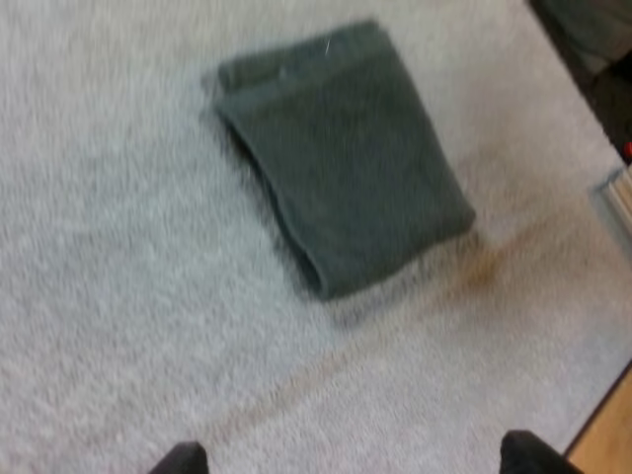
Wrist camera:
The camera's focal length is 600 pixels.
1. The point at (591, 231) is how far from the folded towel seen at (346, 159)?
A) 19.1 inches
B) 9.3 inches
B
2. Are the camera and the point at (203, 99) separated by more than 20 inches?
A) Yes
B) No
B
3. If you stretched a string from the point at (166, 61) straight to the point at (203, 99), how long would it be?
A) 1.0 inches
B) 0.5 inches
A
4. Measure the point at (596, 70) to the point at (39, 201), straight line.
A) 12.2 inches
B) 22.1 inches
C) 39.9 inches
C
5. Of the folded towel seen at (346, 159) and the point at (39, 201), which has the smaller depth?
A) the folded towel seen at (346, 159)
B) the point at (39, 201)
B
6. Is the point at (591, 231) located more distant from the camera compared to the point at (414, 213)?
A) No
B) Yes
B
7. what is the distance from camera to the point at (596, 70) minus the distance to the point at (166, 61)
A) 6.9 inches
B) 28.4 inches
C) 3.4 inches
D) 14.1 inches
B
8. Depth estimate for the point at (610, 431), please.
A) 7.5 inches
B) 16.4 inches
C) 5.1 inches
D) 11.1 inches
B
